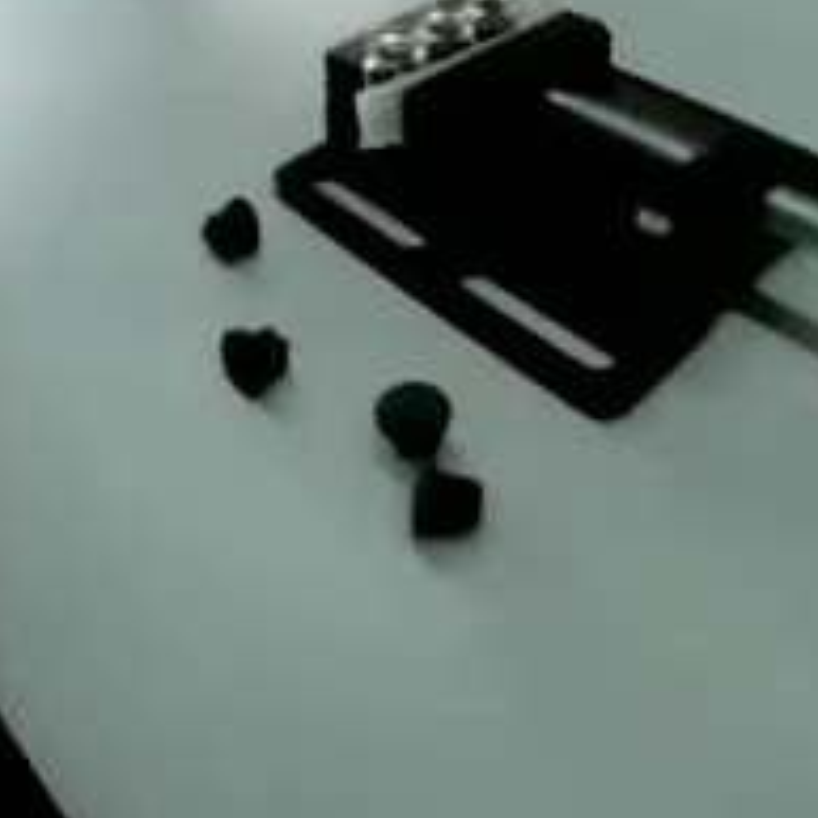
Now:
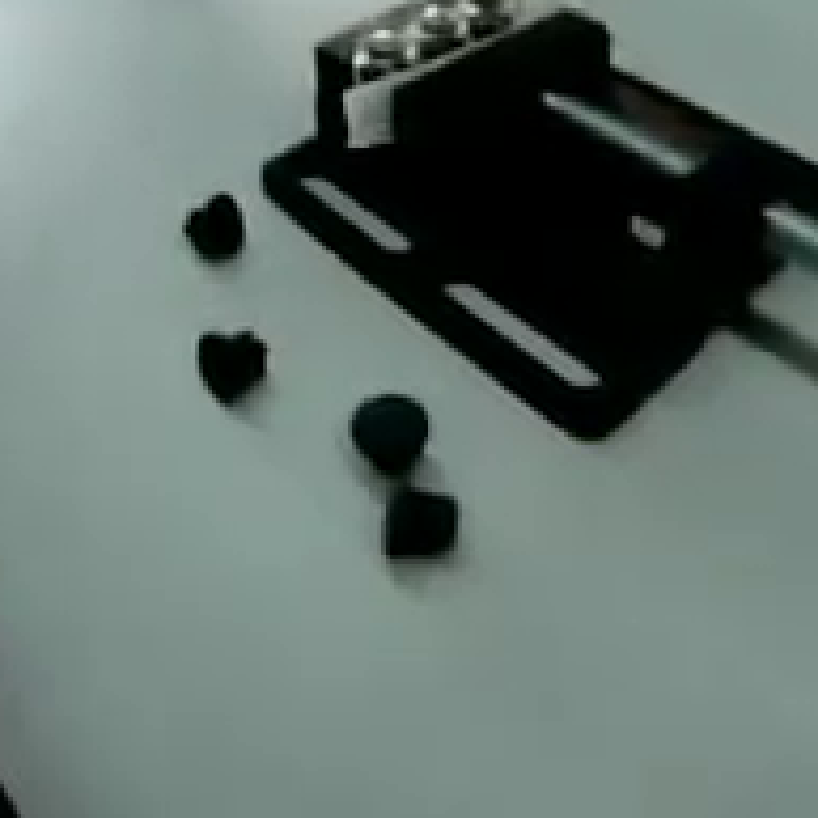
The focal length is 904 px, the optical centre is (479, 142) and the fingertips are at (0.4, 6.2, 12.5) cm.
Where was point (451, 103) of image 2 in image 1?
[458, 104]
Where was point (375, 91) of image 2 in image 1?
[385, 93]
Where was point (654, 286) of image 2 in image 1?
[662, 272]
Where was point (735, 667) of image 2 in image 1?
[755, 637]
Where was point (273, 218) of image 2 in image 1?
[288, 219]
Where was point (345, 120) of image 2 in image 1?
[356, 122]
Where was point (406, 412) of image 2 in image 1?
[429, 398]
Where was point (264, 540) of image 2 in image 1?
[286, 531]
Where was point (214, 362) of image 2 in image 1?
[237, 358]
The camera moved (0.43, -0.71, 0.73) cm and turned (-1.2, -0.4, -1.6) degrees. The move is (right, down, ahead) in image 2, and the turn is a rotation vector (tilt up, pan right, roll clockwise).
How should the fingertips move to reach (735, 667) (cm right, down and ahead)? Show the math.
In image 1: (755, 637)
Lens distortion: too large to triangulate
Depth by eye ~ 16.5 cm
Right of the camera ~ 5.5 cm
Down from the camera ~ 11.3 cm
From the fingertips = (right, down, depth) - fingertips = (5.5, 11.3, 16.5) - (0.4, 6.2, 12.5) = (5.1, 5.1, 4.0) cm
Is that point where the fingertips would close? no
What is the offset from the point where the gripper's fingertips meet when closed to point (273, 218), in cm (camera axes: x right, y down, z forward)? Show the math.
In image 1: (288, 219)
Lens distortion: small
Corrected for the turn = (288, 219) rotated by (1.2, 0.4, 1.6) degrees = (293, 195)
Disparity in y = 195 - 218 = -23 px
Pixels from centre = 195 - 142 = 53 px
Depth = (focal length * move down - pixels from centre * move ahead) / disparity = (904 * (-0.71) - 53 * 0.73) / (-23) = (-641.84 - 38.69) / (-23) = -680.53 / (-23) = 29.6 cm
Right of the camera ~ -6.9 cm
Down from the camera ~ 2.5 cm
From the fingertips = (right, down, depth) - fingertips = (-6.9, 2.5, 29.6) - (0.4, 6.2, 12.5) = (-7.3, -3.7, 17.1) cm
Is that point where the fingertips would close? no
